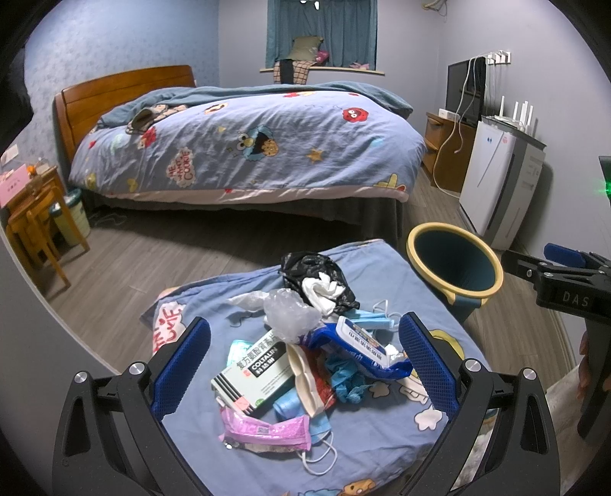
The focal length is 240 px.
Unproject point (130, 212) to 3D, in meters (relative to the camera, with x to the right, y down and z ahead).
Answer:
(-1.078, -0.243, 1.135)

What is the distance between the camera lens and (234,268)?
2.641 ft

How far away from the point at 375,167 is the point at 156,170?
856 mm

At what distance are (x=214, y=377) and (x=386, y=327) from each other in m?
0.27

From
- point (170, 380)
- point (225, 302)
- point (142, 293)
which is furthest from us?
point (142, 293)

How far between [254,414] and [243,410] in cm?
1.5

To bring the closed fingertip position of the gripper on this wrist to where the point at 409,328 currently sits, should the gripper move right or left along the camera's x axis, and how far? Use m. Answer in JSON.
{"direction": "right", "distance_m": 0.050}

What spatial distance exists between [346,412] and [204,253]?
785 millimetres

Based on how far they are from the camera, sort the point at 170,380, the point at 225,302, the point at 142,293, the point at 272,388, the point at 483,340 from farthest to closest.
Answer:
1. the point at 142,293
2. the point at 483,340
3. the point at 225,302
4. the point at 272,388
5. the point at 170,380

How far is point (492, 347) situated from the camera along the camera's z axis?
52.7 cm

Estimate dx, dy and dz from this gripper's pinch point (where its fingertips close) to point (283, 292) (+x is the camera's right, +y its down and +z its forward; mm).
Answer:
(-26, 13, 146)

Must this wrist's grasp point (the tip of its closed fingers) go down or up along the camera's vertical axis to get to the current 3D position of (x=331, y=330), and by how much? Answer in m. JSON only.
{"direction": "down", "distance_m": 0.061}

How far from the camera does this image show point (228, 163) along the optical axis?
0.73 metres

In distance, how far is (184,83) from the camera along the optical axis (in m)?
1.92

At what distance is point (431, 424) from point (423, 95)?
10.723ft

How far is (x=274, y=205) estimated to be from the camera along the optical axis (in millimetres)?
792

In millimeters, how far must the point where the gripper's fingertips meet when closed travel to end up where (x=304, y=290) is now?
200

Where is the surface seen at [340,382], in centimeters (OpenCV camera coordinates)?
(4.8, 18.2, 29.0)

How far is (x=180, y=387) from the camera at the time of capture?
0.242 feet

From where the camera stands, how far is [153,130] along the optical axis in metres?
0.78

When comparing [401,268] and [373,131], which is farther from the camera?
[373,131]

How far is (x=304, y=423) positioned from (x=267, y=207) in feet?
2.31

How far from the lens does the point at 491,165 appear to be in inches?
30.79

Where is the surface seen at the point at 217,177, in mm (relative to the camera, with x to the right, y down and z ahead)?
(-308, -263, 754)

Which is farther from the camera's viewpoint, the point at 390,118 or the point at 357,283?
the point at 390,118

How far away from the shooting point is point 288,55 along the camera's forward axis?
2.43 meters

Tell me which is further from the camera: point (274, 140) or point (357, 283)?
point (274, 140)
